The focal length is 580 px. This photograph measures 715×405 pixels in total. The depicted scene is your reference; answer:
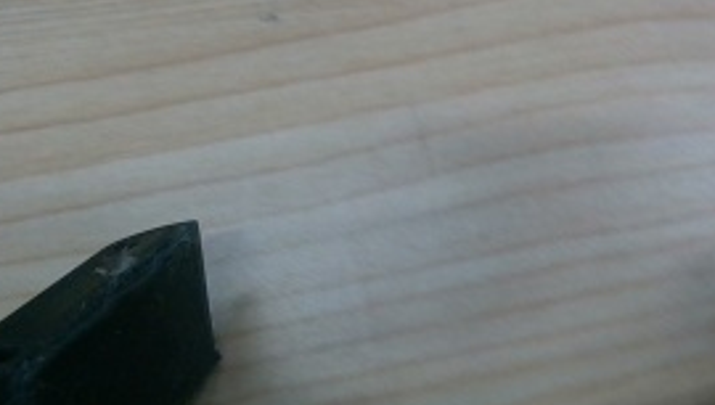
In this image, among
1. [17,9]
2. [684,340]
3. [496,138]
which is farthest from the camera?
[17,9]

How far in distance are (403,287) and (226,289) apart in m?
0.031

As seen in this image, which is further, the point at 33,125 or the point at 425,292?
the point at 33,125

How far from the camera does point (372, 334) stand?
97 mm

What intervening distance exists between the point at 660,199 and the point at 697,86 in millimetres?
29

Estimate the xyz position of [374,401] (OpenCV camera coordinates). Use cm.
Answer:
(0.3, 3.2, 9.2)

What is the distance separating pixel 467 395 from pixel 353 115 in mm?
59

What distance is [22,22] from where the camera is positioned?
13.8 cm

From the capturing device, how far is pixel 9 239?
4.47 inches

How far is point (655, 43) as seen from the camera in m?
0.117

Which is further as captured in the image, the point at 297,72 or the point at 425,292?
the point at 297,72

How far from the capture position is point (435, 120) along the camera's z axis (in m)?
0.114

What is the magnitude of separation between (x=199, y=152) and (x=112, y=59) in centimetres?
3.2

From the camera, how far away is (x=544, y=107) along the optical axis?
0.371 ft

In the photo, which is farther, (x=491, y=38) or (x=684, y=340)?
(x=491, y=38)

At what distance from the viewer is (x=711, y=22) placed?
118mm

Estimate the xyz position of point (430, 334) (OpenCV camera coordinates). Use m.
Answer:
(0.013, 0.022, 0.096)

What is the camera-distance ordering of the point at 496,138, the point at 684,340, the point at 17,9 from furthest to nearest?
1. the point at 17,9
2. the point at 496,138
3. the point at 684,340

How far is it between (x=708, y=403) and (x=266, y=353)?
7.3 centimetres

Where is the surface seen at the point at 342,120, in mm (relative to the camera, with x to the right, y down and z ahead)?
(-2, -16, 117)

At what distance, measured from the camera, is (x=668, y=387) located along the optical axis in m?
0.086

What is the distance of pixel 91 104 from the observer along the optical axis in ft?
0.412

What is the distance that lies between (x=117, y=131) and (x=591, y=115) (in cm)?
9.4
